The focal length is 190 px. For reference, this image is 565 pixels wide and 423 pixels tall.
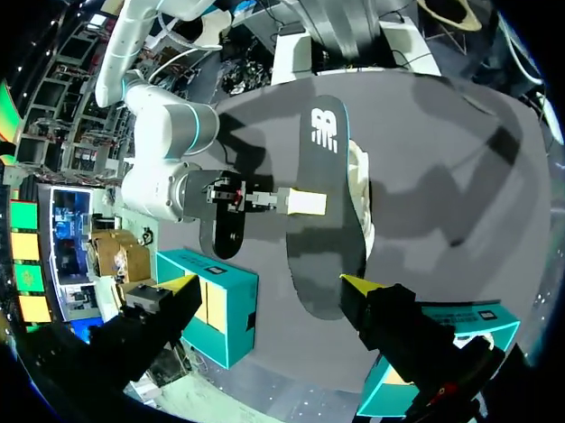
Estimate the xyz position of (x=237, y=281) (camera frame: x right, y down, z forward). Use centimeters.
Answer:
(-11.5, 18.3, 46.3)

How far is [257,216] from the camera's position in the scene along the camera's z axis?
1.792 feet

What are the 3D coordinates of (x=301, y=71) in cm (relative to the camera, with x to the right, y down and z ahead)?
(9.2, -66.3, 72.8)

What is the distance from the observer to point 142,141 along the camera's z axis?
0.260m

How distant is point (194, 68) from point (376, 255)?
321.2cm

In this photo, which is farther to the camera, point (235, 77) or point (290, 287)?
point (235, 77)

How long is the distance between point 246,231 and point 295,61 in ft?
2.777

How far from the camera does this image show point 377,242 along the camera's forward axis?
39.9 cm

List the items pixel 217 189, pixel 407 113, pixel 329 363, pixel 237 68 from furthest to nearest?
1. pixel 237 68
2. pixel 329 363
3. pixel 407 113
4. pixel 217 189

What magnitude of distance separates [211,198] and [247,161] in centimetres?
42.3

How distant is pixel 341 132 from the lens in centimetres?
19.3

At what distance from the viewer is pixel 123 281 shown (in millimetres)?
1941

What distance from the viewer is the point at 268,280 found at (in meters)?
0.521

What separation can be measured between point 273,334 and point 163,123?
609 mm

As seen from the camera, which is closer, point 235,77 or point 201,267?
point 201,267

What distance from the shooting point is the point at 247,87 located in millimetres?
1426

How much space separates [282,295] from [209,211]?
1.246 feet

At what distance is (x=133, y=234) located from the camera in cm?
260.6

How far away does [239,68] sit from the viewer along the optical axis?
1.404 metres

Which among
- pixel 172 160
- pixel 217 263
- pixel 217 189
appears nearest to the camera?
pixel 217 189

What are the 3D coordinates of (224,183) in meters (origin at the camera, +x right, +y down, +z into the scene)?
(-0.060, -0.029, 0.190)

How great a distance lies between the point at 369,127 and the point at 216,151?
512mm
